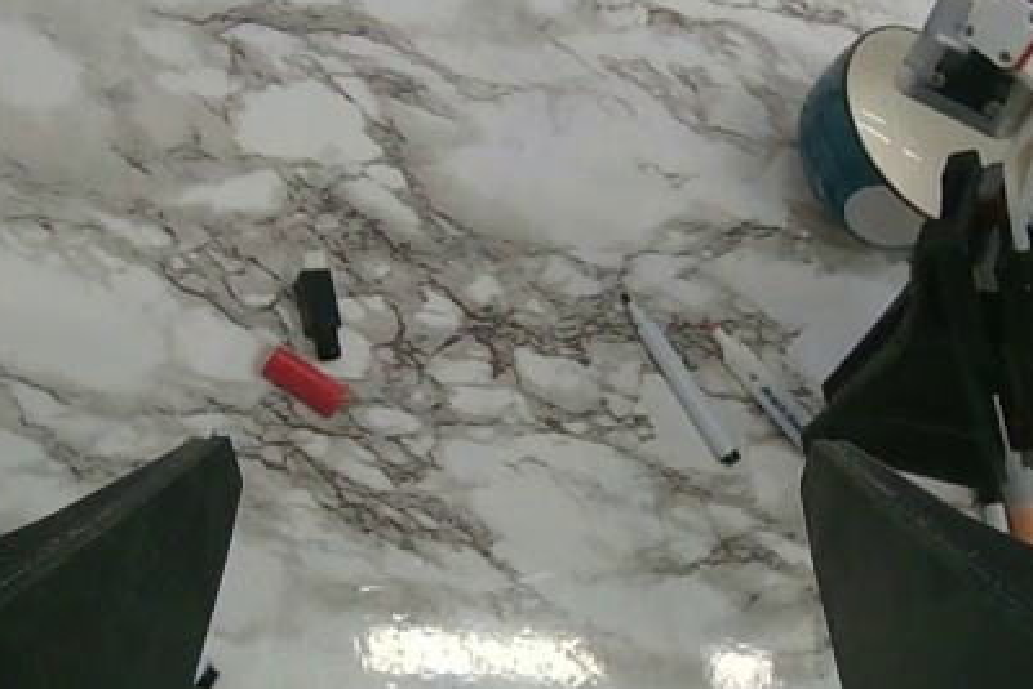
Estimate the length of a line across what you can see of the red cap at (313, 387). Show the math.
Actual span: about 3.0 cm
Edges: (270, 359), (339, 405)
Apparent span = sqrt((339 - 270)^2 + (405 - 359)^2) = 83 px
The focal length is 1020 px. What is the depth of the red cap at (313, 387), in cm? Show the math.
Depth = focal length * actual span / apparent span = 1020 * 3.0 / 83 = 36.9 cm
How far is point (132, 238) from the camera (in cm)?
36.3
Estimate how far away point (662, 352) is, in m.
0.448
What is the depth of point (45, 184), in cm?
35.6
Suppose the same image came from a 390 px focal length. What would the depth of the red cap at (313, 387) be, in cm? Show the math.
Depth = focal length * actual span / apparent span = 390 * 3.0 / 83 = 14.1 cm
